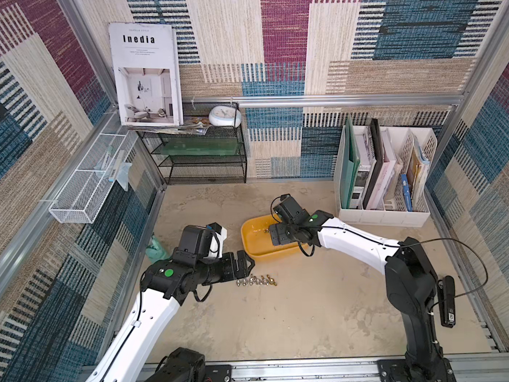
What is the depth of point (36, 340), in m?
0.633
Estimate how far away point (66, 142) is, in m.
0.736
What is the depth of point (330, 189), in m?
1.213
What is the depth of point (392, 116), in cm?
104.5
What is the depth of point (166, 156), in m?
1.136
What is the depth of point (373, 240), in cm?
56.6
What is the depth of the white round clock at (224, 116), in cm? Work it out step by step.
Edges: (208, 116), (241, 116)
Physical size ≈ 10.5 cm
Size in the image = 241 − 208 = 33 px
Focal length ≈ 270 px
Depth = focal length × physical size ÷ size in the image = 270 × 10.5 ÷ 33 = 85.9 cm
